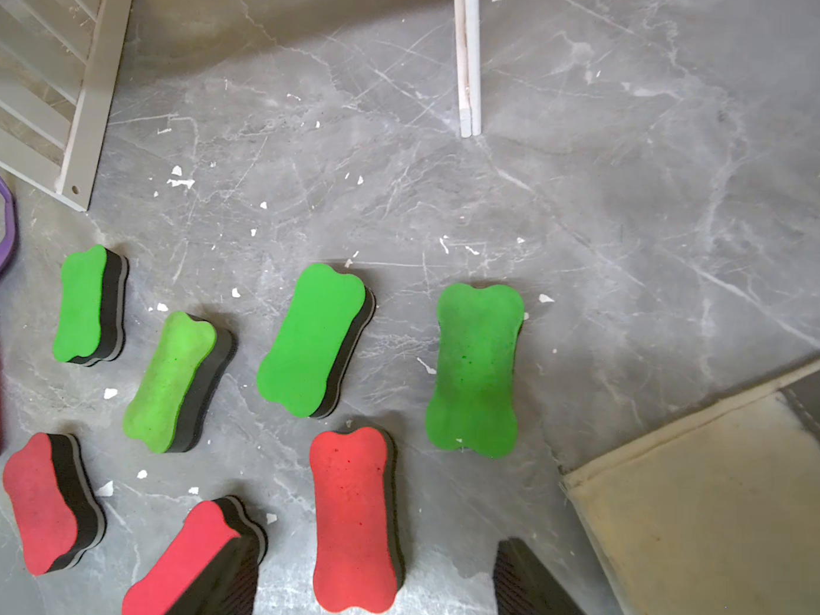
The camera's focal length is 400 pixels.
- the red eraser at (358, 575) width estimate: 4 centimeters
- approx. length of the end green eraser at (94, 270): 7 centimeters
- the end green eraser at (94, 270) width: 4 centimeters
